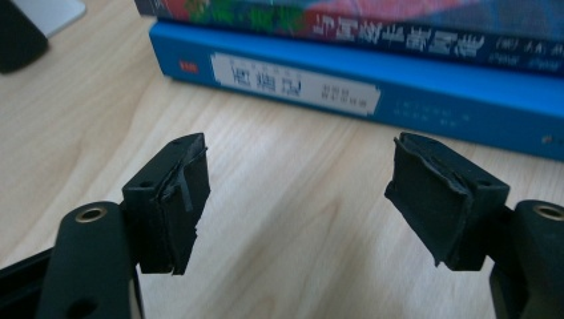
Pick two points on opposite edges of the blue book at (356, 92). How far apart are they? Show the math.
Actual span ≈ 3.2 cm
Opposite edges: (352, 116), (365, 50)
Apparent span = √((365 - 352)² + (116 - 50)²) = 67 px
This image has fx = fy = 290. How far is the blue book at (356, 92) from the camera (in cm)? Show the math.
Distance = focal length × actual span / apparent span = 290 × 3.2 / 67 = 13.9 cm
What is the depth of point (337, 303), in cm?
11.2
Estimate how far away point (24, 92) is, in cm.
17.5
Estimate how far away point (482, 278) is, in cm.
11.3
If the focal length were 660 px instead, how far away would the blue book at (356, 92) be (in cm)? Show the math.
Distance = focal length × actual span / apparent span = 660 × 3.2 / 67 = 31.5 cm
